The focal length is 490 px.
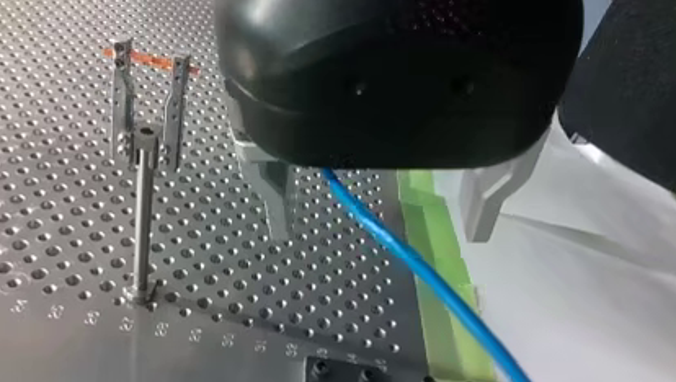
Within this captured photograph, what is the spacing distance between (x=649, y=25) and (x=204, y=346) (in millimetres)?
739

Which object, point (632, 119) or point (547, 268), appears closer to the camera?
point (547, 268)

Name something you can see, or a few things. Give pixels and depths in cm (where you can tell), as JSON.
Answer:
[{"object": "cable", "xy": [415, 263]}, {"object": "forked clip", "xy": [147, 98], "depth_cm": 48.9}]

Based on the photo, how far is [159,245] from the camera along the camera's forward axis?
1.154ft

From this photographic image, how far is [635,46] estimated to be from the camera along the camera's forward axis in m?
0.722

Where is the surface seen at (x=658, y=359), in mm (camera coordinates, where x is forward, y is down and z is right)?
(403, 139, 265)

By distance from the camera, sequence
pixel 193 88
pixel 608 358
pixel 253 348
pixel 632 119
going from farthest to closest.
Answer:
pixel 632 119 → pixel 193 88 → pixel 608 358 → pixel 253 348

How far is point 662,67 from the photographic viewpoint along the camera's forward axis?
2.254 ft

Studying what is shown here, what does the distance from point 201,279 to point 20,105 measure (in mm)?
241

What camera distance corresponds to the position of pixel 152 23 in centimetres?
62.1

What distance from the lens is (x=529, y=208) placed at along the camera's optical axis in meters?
0.543

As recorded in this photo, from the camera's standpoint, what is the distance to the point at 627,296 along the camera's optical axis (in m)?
0.464

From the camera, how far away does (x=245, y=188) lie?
0.430 m

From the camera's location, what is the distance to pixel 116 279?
317 millimetres

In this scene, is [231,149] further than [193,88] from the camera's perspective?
No

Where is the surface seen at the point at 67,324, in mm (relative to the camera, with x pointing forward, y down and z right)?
(285, 77, -155)

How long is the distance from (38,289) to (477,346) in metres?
0.293

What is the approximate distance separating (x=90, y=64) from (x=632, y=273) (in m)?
0.587
